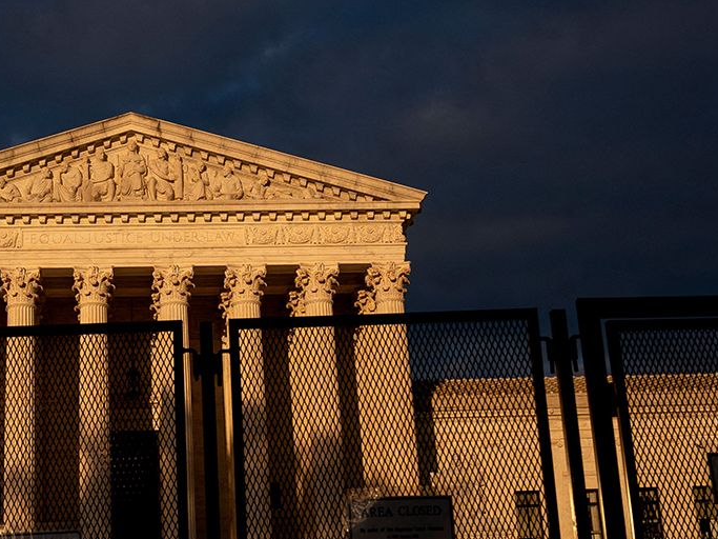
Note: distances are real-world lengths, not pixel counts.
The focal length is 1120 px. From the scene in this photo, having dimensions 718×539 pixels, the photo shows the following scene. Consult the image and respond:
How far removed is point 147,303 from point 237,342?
36.3 m

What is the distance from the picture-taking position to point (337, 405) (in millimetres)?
9531

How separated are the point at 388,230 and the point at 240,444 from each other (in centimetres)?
3355

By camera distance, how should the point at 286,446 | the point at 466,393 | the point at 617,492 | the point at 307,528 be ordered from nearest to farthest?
the point at 617,492 < the point at 466,393 < the point at 307,528 < the point at 286,446

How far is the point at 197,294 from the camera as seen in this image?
43212 mm

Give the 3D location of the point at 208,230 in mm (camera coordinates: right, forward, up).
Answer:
(-5306, 39355, 1400)

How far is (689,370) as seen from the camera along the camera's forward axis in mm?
9108

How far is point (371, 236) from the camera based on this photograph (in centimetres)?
4046

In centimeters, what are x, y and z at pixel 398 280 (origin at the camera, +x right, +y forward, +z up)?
(132, 4026, -39)

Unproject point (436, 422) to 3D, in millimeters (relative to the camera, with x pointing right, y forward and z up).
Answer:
(677, 10442, -1387)

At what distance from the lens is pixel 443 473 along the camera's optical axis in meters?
9.53

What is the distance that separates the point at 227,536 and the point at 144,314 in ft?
39.1

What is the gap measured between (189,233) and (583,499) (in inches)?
1274

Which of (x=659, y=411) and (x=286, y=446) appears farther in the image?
(x=286, y=446)

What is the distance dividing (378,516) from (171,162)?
32.9m

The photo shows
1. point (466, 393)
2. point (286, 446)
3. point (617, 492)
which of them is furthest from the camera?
point (286, 446)

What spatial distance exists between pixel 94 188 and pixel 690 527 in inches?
1274

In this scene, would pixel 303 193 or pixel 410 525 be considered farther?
pixel 303 193

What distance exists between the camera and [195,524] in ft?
111

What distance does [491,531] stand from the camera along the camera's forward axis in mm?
9073

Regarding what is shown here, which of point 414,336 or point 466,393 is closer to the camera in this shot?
point 414,336

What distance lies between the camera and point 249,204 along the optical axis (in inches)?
1554

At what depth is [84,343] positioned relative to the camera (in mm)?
38509
